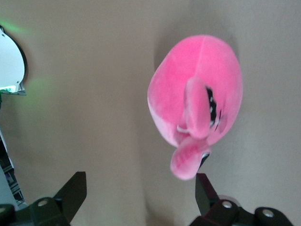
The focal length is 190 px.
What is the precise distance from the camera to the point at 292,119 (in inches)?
12.36

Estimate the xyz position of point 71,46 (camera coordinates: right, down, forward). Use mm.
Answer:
(-181, -154, 429)

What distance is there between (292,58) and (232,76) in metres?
0.123

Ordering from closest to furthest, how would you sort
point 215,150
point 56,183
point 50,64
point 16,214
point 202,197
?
point 16,214 < point 202,197 < point 215,150 < point 50,64 < point 56,183

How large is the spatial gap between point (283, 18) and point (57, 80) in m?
0.490

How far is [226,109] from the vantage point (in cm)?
24.3

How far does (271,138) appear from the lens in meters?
0.337

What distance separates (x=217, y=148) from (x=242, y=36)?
0.713ft

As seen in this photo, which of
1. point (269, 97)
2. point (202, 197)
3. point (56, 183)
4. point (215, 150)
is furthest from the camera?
point (56, 183)

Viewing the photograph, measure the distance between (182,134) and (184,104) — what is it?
62 mm

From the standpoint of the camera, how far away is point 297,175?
343 millimetres

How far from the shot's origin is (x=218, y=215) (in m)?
0.093

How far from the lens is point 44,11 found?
0.424 meters

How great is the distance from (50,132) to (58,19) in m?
0.331

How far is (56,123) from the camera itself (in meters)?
0.547

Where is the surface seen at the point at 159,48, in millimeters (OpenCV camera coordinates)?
(17, -124, 356)

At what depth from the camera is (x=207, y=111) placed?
0.190 m

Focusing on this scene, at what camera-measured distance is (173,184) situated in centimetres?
46.4

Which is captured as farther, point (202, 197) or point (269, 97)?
point (269, 97)

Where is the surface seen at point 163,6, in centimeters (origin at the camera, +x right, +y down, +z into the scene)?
(2.3, -18.7, 32.7)

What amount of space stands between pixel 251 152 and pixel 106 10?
1.311 feet

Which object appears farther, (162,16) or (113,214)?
(113,214)
